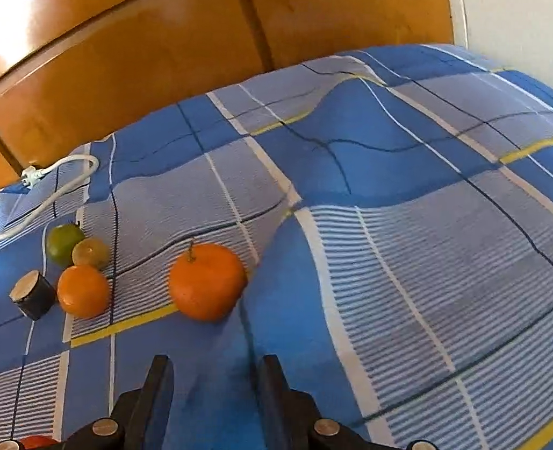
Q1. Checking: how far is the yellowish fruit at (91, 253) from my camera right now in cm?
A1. 20 cm

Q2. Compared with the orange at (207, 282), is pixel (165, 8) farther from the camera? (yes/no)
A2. yes

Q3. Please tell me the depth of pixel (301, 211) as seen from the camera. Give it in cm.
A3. 17 cm

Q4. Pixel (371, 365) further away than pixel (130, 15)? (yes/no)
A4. no

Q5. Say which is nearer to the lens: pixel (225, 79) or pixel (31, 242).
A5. pixel (31, 242)

